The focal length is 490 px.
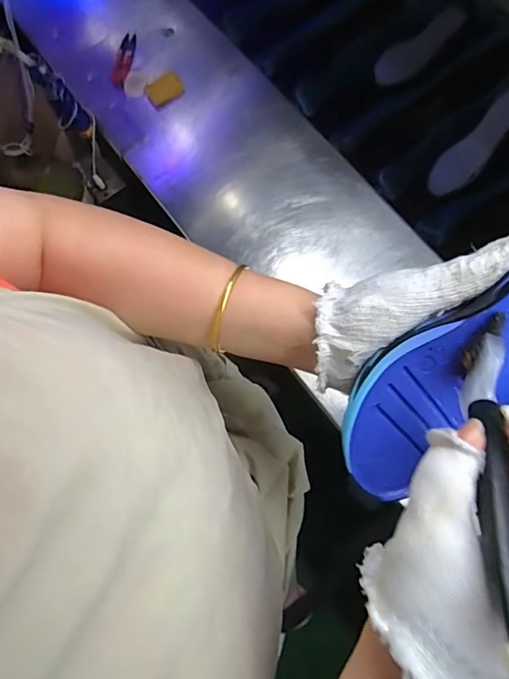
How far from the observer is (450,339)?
0.880 ft

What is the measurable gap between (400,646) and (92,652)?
0.367ft

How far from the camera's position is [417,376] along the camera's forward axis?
0.281 meters

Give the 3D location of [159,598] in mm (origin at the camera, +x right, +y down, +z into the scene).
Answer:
(-36, 99, 200)

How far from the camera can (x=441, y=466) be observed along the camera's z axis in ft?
0.693

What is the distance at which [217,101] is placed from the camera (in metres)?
0.695

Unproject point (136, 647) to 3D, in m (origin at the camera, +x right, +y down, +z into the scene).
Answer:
(-0.041, 0.108, 0.186)

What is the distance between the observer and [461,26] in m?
0.686

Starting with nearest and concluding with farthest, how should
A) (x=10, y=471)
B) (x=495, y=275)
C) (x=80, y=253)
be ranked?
(x=10, y=471) → (x=495, y=275) → (x=80, y=253)

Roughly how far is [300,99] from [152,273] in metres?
0.570

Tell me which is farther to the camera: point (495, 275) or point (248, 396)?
point (248, 396)

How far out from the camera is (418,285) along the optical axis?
0.262 metres

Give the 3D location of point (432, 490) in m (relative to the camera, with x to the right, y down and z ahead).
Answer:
(0.077, 0.064, 0.210)

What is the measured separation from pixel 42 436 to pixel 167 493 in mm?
64

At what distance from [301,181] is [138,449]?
517 millimetres

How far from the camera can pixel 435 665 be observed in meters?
0.194

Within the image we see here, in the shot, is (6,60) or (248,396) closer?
(248,396)

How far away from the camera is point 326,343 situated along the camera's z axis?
0.933 feet

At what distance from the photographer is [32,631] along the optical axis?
16.0 cm

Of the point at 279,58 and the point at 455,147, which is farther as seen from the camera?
the point at 279,58

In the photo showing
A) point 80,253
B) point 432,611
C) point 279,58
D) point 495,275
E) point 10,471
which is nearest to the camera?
point 10,471

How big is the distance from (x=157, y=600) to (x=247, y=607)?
0.240 ft
